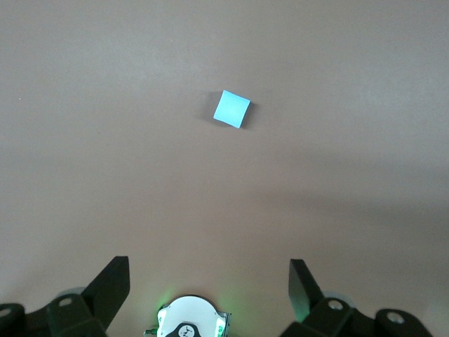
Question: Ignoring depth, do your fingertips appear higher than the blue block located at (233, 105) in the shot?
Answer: no

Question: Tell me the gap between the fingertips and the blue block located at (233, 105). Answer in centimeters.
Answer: 44.3cm

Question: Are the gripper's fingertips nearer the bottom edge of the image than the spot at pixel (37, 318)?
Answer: no

